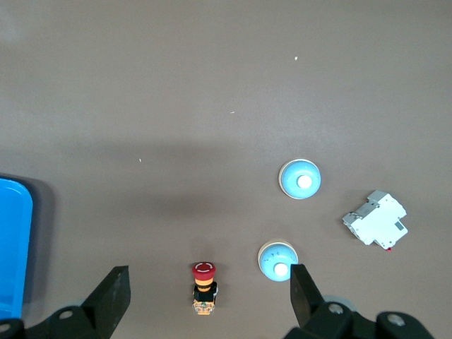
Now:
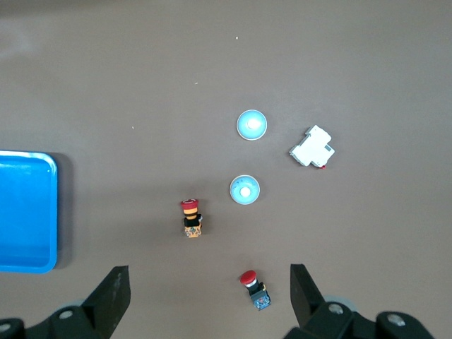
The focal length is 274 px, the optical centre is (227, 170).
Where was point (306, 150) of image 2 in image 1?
[370, 225]
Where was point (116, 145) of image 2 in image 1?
[115, 180]
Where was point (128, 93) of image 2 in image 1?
[140, 114]
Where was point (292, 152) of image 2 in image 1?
[349, 223]
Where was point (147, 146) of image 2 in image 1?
[156, 187]
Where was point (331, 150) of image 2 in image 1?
[403, 230]
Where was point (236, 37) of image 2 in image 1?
[296, 57]
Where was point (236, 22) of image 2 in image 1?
[298, 36]
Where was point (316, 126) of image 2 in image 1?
[388, 196]
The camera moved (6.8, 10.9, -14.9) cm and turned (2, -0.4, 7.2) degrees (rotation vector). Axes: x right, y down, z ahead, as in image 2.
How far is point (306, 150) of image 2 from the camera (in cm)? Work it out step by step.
Same point in image 1: (370, 225)
Lens distortion: small
With the camera's turn undone = (370, 225) rotated by (-2, 0.4, -7.2) degrees = (380, 216)
Disparity in x = 380 − 306 = 74 px
Pixels from centre = 380 − 227 = 153 px
Depth = (focal length × move right − pixels from centre × move ahead) ÷ disparity = (274 × 6.8 − 153 × (-14.9)) ÷ 74 = (1863.2 − (-2279.7)) ÷ 74 = 4142.9 ÷ 74 = 56.0 cm
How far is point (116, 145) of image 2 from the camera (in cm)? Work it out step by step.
Same point in image 1: (115, 180)
Lens distortion: small
With the camera's turn undone = (115, 180) rotated by (-2, 0.4, -7.2) degrees = (120, 203)
Disparity in y = 203 − 145 = 58 px
Pixels from centre = 203 − 170 = 33 px
Depth = (focal length × move down − pixels from centre × move ahead) ÷ disparity = (274 × 10.9 − 33 × (-14.9)) ÷ 58 = (2986.6 − (-491.7)) ÷ 58 = 3478.3 ÷ 58 = 60.0 cm
